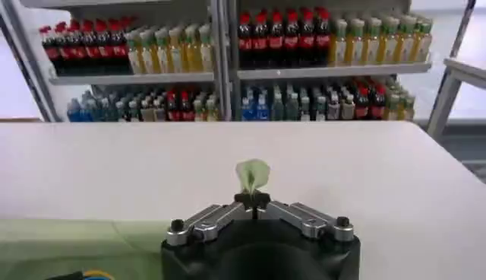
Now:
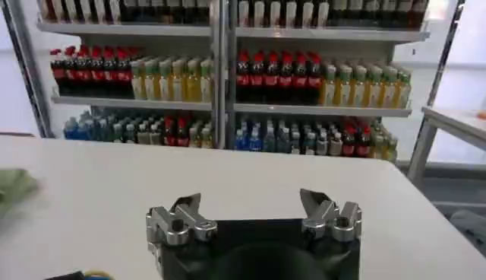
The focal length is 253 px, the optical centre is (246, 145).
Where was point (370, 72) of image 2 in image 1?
[385, 24]
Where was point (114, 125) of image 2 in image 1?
[116, 104]
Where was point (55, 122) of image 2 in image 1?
[56, 104]
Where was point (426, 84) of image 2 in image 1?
[450, 32]
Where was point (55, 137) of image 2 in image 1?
[60, 120]
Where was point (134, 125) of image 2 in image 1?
[136, 101]
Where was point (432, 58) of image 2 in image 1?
[456, 3]
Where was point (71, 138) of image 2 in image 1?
[75, 120]
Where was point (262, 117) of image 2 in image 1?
[268, 84]
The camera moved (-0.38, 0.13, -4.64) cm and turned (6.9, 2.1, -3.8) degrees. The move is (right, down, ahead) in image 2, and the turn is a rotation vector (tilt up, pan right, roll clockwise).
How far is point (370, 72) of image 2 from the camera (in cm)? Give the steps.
In image 1: (385, 24)
Lens distortion: small
With the camera's turn undone = (385, 24) rotated by (-6.9, -2.1, 3.8) degrees = (373, 70)
Shift in x = 373 − 370 = 3 px, too small to triangulate
Depth ≈ 120.5 cm
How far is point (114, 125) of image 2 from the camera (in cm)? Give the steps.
In image 1: (116, 104)
Lens distortion: small
With the camera's turn undone = (116, 104) rotated by (-6.9, -2.1, 3.8) degrees = (108, 125)
Shift in x = 108 − 114 = -6 px, too small to triangulate
Depth ≈ 138.3 cm
